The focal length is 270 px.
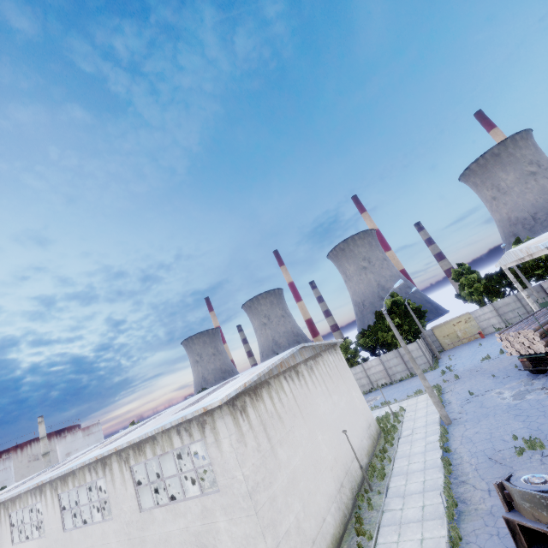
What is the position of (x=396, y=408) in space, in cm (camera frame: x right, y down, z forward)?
(1223, 1333, 2727)

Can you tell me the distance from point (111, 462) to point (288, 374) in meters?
10.5

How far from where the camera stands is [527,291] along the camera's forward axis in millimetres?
37938

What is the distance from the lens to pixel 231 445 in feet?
35.4

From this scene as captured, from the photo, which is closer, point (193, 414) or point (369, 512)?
point (193, 414)

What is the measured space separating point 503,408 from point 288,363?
14.5 meters

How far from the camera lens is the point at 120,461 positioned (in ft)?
46.5

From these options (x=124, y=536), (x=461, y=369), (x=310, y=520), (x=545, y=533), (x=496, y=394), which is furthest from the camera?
(x=461, y=369)

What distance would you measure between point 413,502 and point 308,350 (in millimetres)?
9735

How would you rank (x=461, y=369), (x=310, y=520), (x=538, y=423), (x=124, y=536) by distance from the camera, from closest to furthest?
1. (x=310, y=520)
2. (x=124, y=536)
3. (x=538, y=423)
4. (x=461, y=369)

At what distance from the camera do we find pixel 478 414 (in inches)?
733

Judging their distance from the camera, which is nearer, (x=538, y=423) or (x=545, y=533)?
(x=545, y=533)

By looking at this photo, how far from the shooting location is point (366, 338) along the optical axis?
42812mm

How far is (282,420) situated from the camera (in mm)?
13922

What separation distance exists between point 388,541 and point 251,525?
6.25 meters

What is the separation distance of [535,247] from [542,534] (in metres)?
17.3

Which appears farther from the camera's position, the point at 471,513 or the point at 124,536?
the point at 124,536

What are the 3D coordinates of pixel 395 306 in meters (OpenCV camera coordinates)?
(19.33, 5.26, 43.72)

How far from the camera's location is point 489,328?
39875 mm

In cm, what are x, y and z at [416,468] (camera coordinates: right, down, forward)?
(823, 1124, 1581)

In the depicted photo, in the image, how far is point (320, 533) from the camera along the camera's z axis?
12055 millimetres

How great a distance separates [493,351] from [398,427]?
56.5 ft

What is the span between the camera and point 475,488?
12.3 meters
